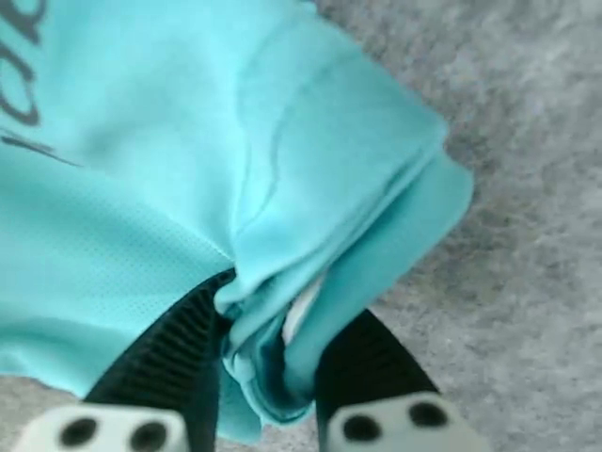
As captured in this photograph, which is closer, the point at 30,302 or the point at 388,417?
the point at 388,417

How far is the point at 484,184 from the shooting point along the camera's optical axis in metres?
0.100

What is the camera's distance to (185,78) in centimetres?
9.3

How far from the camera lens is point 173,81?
9.4 centimetres

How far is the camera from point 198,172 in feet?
0.346

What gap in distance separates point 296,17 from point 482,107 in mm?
43

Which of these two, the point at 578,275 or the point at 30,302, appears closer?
the point at 578,275

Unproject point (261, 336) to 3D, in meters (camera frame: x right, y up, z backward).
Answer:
(-0.009, -0.030, -0.109)

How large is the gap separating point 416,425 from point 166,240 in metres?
0.079

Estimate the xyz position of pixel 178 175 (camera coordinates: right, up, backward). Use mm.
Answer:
(-29, 11, -107)

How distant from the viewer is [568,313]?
0.392 ft

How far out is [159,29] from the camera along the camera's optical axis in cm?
8.8

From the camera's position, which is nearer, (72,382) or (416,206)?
(416,206)

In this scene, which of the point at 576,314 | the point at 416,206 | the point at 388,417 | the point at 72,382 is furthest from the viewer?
the point at 72,382

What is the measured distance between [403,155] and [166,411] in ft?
0.223

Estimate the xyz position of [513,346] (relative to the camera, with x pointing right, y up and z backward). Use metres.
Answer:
(0.065, -0.038, -0.129)

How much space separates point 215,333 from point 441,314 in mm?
66

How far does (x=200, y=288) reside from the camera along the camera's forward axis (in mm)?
114

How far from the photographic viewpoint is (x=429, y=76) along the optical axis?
0.289 ft

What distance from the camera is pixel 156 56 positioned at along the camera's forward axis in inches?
3.59

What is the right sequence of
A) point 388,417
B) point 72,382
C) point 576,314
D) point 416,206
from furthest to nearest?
1. point 72,382
2. point 576,314
3. point 416,206
4. point 388,417

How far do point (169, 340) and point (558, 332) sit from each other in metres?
0.108
